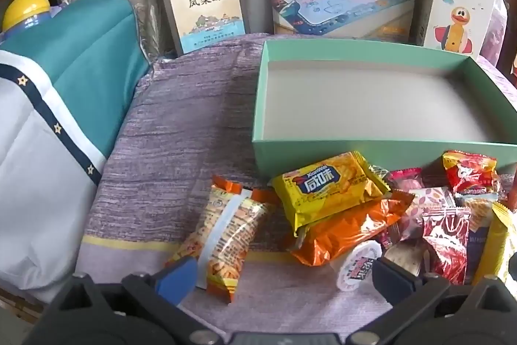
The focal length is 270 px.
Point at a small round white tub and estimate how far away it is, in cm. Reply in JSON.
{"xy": [358, 267], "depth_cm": 21.0}
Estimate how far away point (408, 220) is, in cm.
22.3
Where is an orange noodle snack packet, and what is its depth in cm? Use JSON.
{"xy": [222, 236], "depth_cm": 21.5}
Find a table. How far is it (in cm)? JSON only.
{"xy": [193, 140], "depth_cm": 34.0}
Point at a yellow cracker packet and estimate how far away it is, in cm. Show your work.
Position in the image: (332, 188)
Edge pixels: (283, 207), (370, 168)
Size in the image = √((370 - 283)² + (207 - 168)²) = 95 px
Physical size ≈ 8.2 cm
Distance = focal length · physical size / size in the image = 270 · 8.2 / 95 = 23.3 cm
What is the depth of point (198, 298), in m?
0.223
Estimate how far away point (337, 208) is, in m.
0.215
